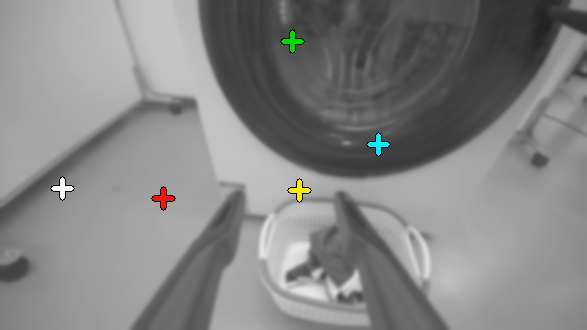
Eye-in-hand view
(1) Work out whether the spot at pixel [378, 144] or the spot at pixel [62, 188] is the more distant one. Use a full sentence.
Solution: When the spot at pixel [378, 144] and the spot at pixel [62, 188] are compared by camera distance, the farther is the spot at pixel [62, 188].
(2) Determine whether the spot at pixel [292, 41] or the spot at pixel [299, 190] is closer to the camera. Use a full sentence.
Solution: Depth-wise, of the spot at pixel [292, 41] and the spot at pixel [299, 190], the nearer is the spot at pixel [292, 41].
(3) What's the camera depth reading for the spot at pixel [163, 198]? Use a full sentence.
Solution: In this image, the depth of the spot at pixel [163, 198] is roughly 69.5 centimetres.
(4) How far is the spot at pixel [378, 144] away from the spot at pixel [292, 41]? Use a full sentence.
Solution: The real-world distance between the spot at pixel [378, 144] and the spot at pixel [292, 41] is approximately 22.4 centimetres.
